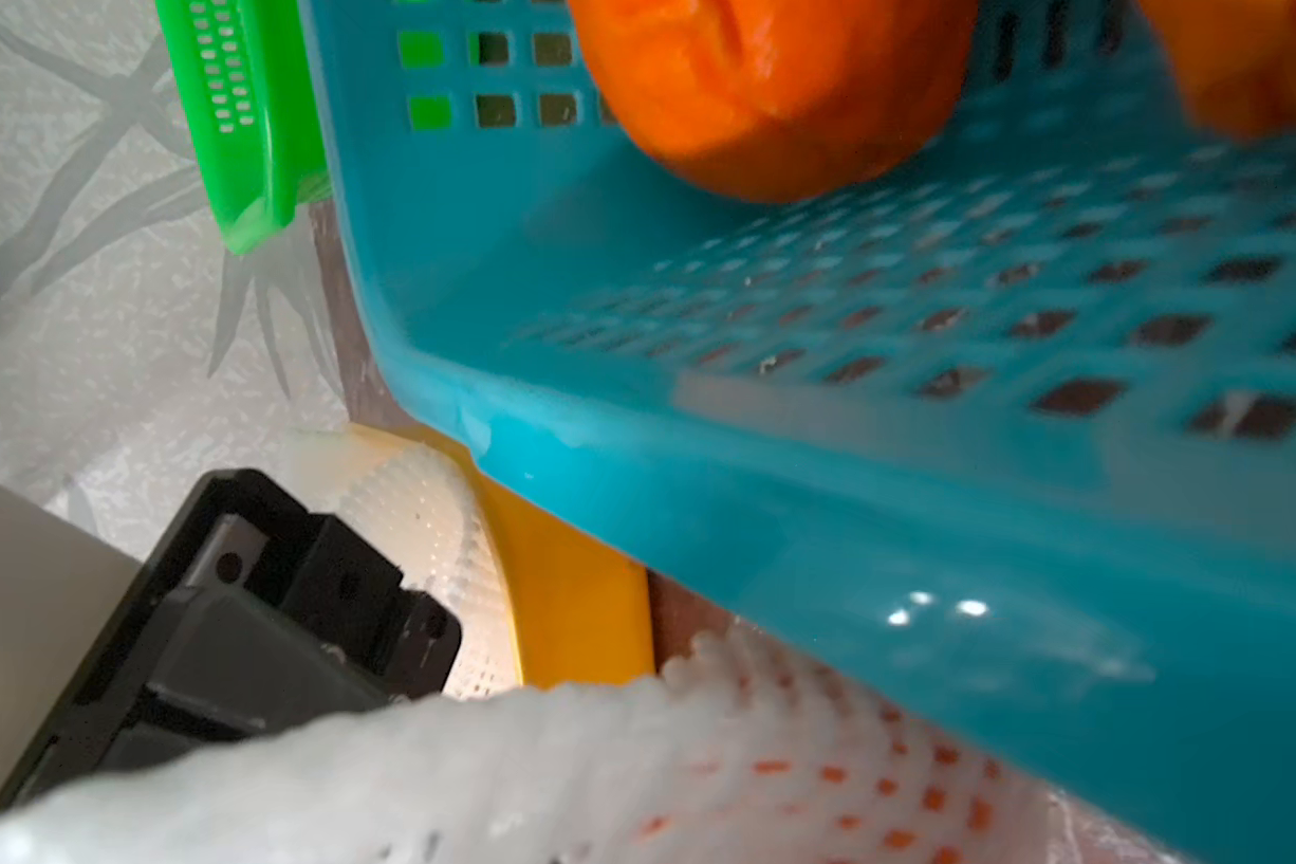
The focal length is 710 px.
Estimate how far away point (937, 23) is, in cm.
11.0
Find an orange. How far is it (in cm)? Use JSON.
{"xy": [777, 23], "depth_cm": 10.2}
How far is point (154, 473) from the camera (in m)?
0.686
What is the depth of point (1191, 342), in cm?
5.5
